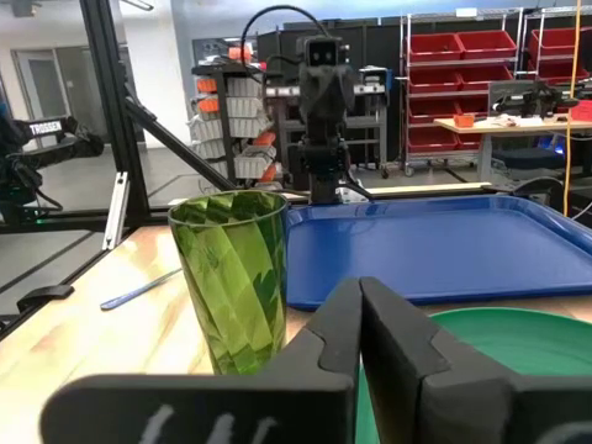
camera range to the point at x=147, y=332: 42.1 cm
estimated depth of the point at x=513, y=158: 287.4 cm
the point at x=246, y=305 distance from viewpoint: 25.9 cm
